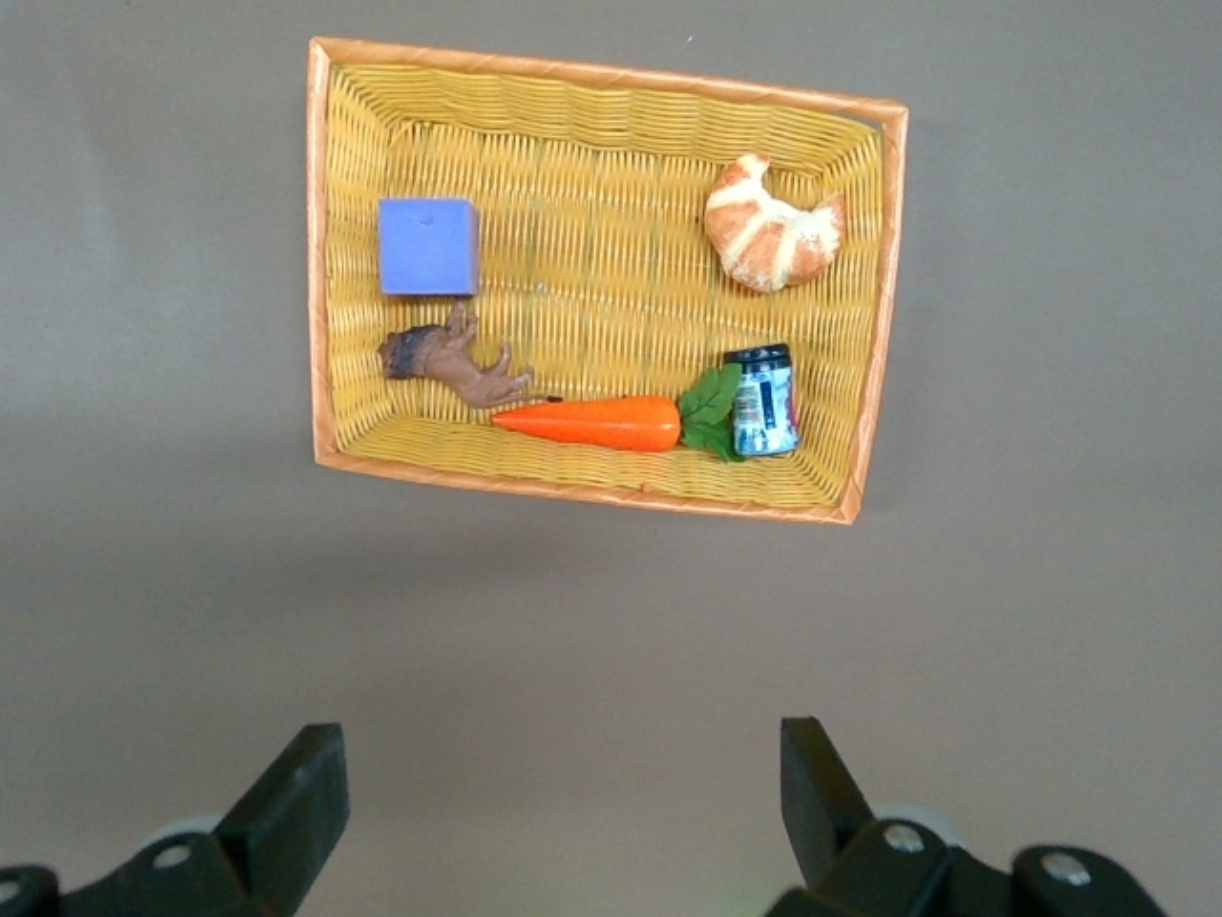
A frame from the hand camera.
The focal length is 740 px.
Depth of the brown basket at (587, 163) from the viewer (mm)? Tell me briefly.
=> 546 mm from the camera.
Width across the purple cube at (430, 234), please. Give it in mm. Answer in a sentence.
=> I'd say 65 mm.
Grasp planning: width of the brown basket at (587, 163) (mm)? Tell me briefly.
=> Something like 393 mm.
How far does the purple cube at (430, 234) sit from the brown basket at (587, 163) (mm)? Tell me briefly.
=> Estimated: 134 mm.
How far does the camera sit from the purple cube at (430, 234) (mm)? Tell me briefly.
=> Depth: 495 mm.
